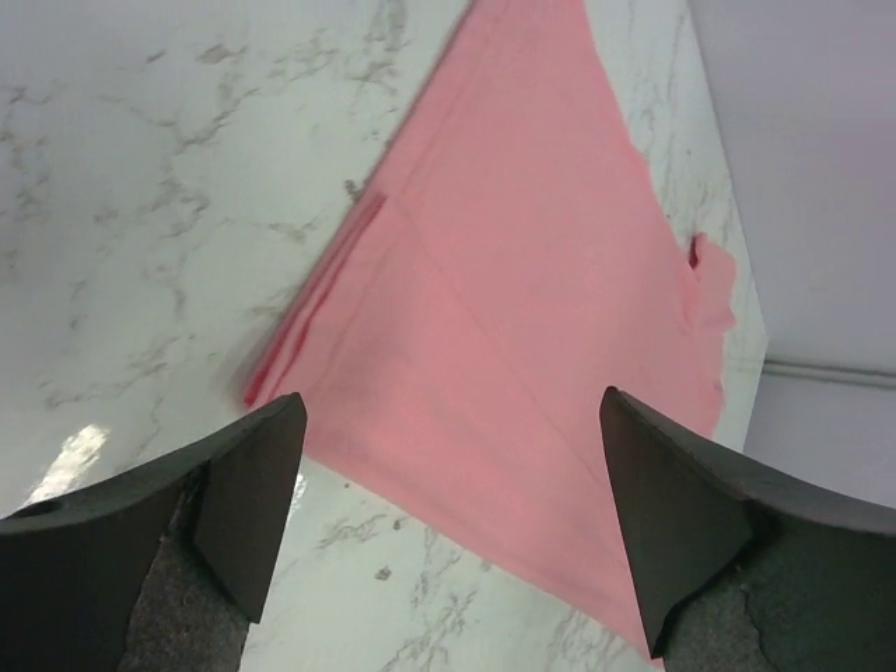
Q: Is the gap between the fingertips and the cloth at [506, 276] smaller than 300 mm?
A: yes
